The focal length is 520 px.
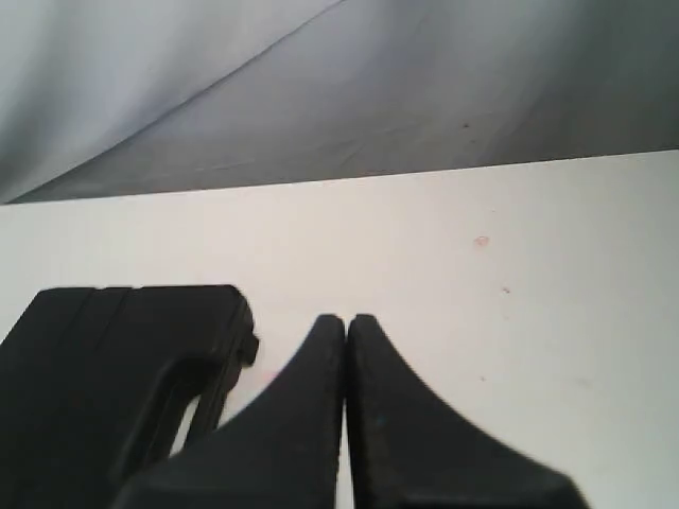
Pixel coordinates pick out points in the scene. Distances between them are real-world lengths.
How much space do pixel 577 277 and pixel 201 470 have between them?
0.51m

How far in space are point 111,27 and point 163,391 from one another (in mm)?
621

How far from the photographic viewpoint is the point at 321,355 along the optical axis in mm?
94

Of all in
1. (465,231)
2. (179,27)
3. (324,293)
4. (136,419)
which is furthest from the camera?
(179,27)

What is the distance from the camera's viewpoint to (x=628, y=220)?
54.8 centimetres

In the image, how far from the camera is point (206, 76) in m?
0.86

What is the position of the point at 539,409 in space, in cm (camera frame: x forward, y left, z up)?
(41.3, -15.7, -13.8)

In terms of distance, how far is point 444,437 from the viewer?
2.66 inches

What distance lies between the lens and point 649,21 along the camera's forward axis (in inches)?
31.53

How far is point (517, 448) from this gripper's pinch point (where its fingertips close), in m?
0.33

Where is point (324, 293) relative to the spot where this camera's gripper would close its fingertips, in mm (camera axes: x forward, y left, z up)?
(413, 16, -27)

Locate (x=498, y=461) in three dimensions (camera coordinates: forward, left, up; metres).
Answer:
(0.061, -0.018, -0.026)

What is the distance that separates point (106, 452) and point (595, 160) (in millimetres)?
585

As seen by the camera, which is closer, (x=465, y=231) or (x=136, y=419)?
(x=136, y=419)

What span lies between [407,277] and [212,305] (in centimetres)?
19.5

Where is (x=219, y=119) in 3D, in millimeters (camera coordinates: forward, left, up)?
(922, 210, 201)

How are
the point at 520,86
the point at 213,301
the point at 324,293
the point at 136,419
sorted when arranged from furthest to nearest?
the point at 520,86
the point at 324,293
the point at 213,301
the point at 136,419

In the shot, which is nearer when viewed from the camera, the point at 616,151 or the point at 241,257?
the point at 241,257

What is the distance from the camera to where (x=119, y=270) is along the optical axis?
60.4 centimetres

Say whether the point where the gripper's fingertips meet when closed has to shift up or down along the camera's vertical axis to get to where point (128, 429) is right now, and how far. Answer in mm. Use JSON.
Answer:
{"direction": "down", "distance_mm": 111}

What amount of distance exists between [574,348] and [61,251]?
0.58 meters

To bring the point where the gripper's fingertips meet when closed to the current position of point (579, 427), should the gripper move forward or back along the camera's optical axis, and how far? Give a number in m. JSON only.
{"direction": "forward", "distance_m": 0.278}

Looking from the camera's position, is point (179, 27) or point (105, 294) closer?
point (105, 294)

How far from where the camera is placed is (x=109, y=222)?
67.6 cm

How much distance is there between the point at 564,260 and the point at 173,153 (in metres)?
0.72

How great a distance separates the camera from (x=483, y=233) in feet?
1.84

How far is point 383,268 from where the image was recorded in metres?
0.55
